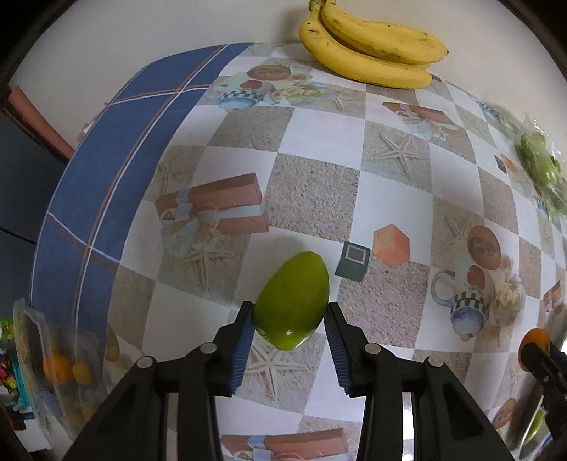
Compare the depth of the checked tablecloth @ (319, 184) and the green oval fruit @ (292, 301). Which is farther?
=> checked tablecloth
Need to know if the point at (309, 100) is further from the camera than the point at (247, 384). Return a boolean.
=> True
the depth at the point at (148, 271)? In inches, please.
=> 5.9
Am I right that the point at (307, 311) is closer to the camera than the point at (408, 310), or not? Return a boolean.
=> True
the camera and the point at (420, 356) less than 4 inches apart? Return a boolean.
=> False
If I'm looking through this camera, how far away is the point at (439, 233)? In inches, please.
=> 5.6
